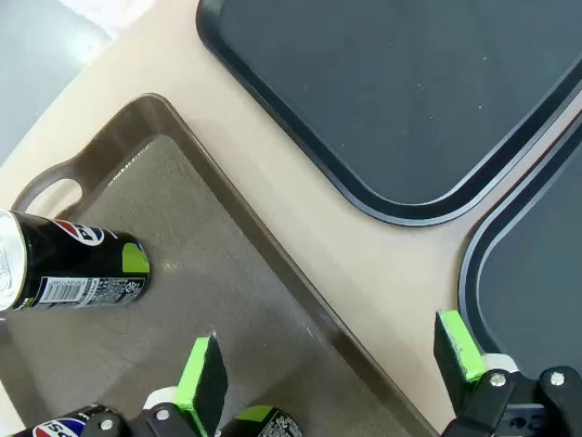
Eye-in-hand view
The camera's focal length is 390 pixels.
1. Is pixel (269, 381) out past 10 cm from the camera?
yes
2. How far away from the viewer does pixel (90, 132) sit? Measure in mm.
296 mm
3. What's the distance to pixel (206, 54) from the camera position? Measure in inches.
11.1 in
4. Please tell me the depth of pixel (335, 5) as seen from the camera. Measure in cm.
26.5 cm
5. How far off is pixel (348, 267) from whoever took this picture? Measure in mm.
242 mm
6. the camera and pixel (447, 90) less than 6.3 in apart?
no
